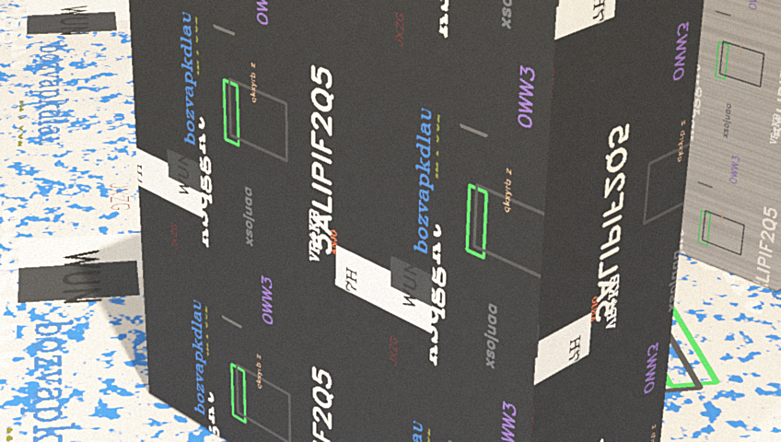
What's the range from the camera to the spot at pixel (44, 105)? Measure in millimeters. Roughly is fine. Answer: 861 mm
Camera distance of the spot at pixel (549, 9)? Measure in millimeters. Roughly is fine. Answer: 450 mm
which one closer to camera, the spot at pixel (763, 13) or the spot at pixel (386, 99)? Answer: the spot at pixel (386, 99)
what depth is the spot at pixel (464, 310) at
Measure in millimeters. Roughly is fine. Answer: 507 mm
